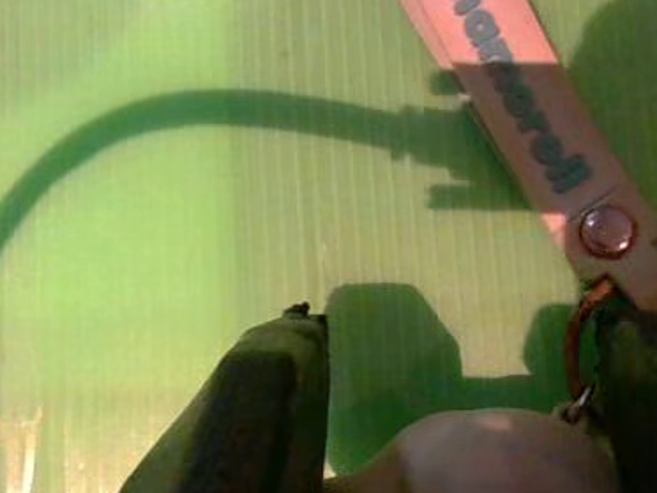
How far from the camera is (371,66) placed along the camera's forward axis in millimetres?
121

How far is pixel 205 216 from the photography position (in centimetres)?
12.6

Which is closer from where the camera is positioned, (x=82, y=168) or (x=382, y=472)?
(x=382, y=472)

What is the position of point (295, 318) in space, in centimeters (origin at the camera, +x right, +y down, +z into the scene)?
(-0.4, 1.0, 10.2)

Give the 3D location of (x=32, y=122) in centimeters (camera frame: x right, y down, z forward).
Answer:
(-5.3, -2.2, 13.6)

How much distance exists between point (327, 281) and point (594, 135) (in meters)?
0.048

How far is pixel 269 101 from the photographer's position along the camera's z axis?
0.412 ft

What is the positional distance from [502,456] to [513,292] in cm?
3.3

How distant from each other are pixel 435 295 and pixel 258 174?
0.036 meters

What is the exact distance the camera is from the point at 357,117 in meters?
0.121

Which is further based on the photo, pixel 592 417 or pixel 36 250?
pixel 36 250

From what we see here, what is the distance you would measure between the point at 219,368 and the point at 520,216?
0.055 m

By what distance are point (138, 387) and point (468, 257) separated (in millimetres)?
60

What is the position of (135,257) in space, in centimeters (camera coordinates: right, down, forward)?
(-3.3, 0.2, 12.8)

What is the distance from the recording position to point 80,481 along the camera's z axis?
12.6 centimetres

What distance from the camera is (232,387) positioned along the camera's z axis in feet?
0.253

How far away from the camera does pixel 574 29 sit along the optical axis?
0.113m

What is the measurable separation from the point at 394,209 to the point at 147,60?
52 millimetres

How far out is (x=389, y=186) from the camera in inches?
4.66

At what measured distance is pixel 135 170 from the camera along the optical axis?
0.130m

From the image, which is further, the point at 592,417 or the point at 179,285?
the point at 179,285
